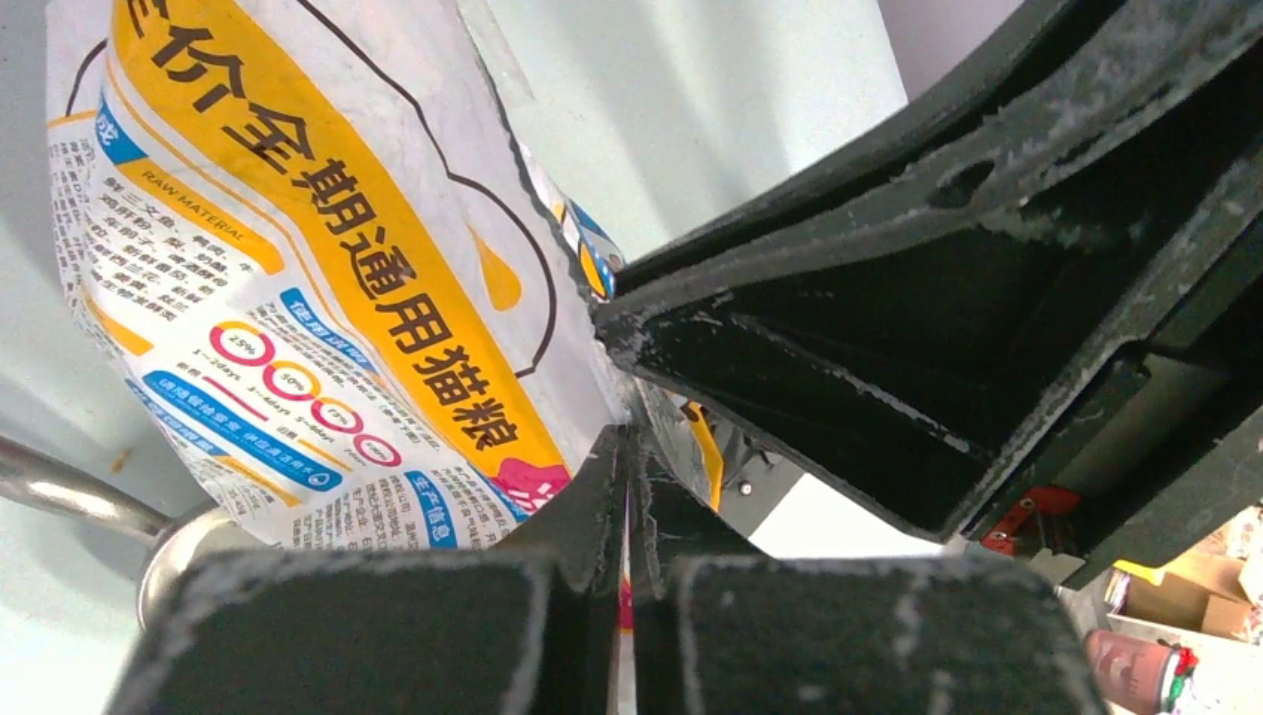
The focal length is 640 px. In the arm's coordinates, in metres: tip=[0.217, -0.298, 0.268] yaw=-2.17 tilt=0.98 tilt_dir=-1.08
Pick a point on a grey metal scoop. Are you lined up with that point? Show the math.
Grey metal scoop: at (45, 484)
Going straight down, the gripper lands at: (373, 374)
Error right in the image ≈ -0.136 m
Error up in the image ≈ -0.037 m
Image right, in the arm's axes = (cos(yaw), sin(yaw)) = (cos(-2.17), sin(-2.17)) = (-0.564, -0.826)
Image up, in the arm's axes = (-sin(yaw), cos(yaw)) = (0.826, -0.564)
Move = error right · image right + error up · image up = -0.136 · (-0.564, -0.826) + (-0.037) · (0.826, -0.564) = (0.046, 0.133) m
Goal = tip + move = (0.217, -0.298) + (0.046, 0.133) = (0.263, -0.165) m
Distance to move = √(0.046² + 0.133²) = 0.141 m
Lined up (within 0.02 m)? 0.141 ≥ 0.02, so no
